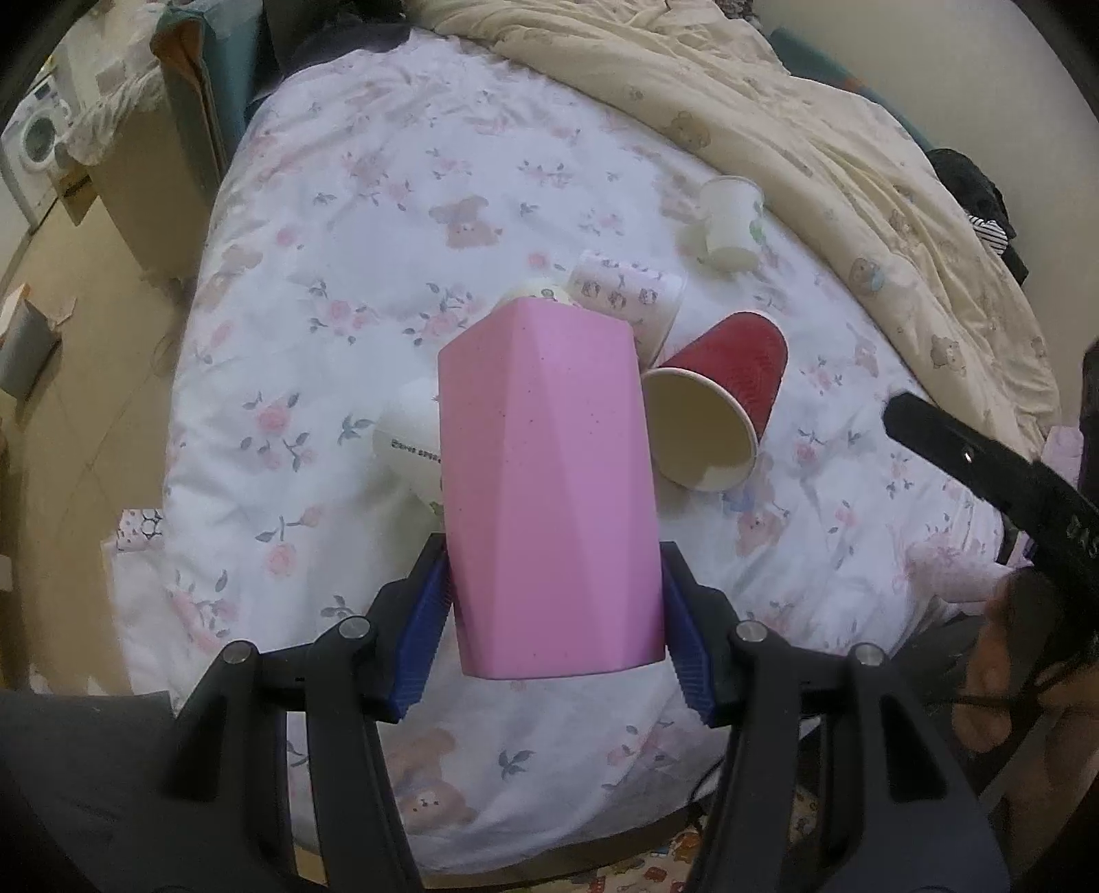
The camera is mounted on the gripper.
the pink cup near column 547, row 472 width across: 5cm.
distance from the pink cup near column 547, row 472 to the floral bedsheet near column 406, row 184: 34cm.
the floral bedsheet distance from viewpoint: 31cm.
